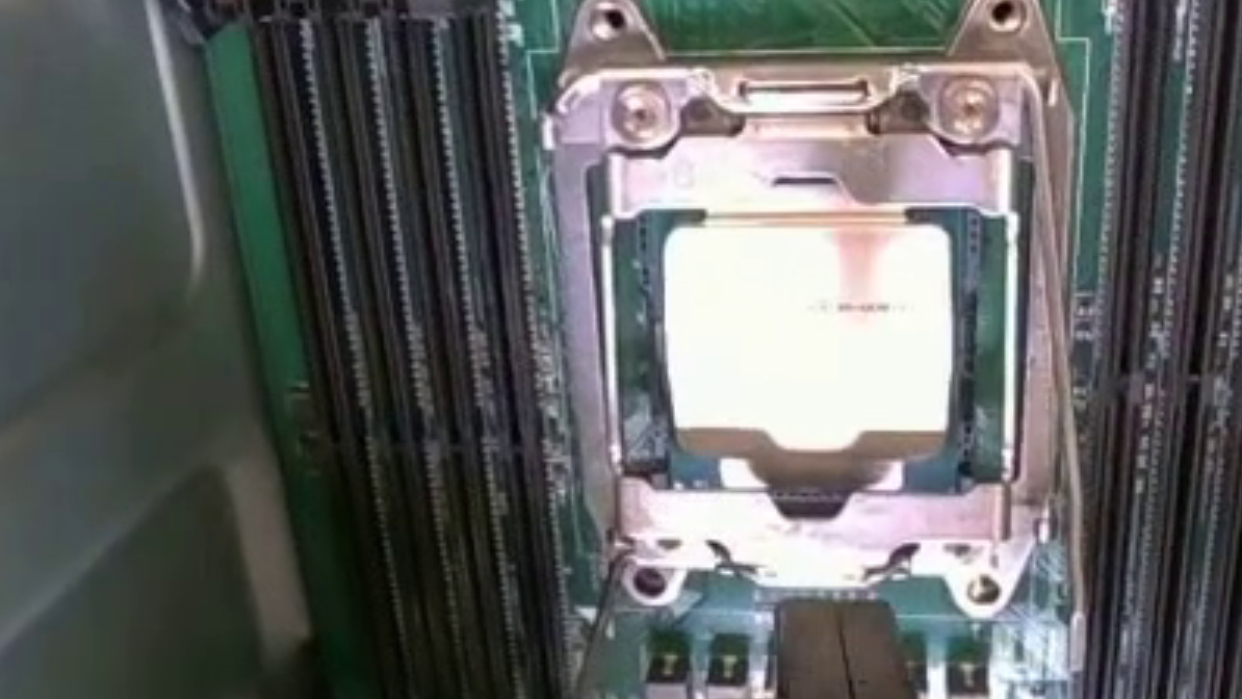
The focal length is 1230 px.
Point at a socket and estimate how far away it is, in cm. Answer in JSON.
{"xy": [803, 107], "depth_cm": 17.4}
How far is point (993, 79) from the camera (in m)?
0.170
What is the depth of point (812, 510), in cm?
19.5
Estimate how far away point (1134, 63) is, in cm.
16.9
